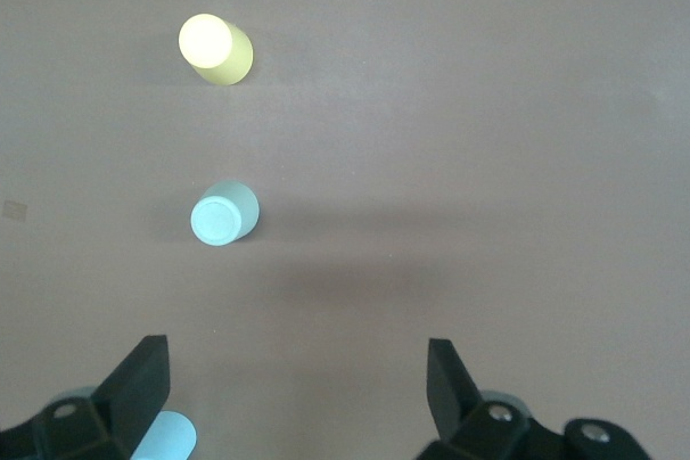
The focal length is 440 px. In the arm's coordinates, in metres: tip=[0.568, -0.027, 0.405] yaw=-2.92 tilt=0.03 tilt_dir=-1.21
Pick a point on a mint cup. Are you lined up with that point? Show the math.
Mint cup: at (223, 215)
Spot straight below the gripper: (321, 207)
Error right in the picture ≈ -0.107 m
Error up in the picture ≈ 0.003 m
Picture right, in the arm's axes = (cos(yaw), sin(yaw)) = (cos(-2.92), sin(-2.92)) = (-0.976, -0.220)
Picture up, in the arm's axes = (-sin(yaw), cos(yaw)) = (0.220, -0.976)
Move = error right × picture right + error up × picture up = -0.107 × (-0.976, -0.220) + 0.003 × (0.220, -0.976) = (0.105, 0.021) m
Target = tip + move = (0.568, -0.027) + (0.105, 0.021) = (0.673, -0.006) m
Length of the move = √(0.105² + 0.021²) = 0.107 m
Lined up (within 0.02 m)? 0.107 ≥ 0.02, so no
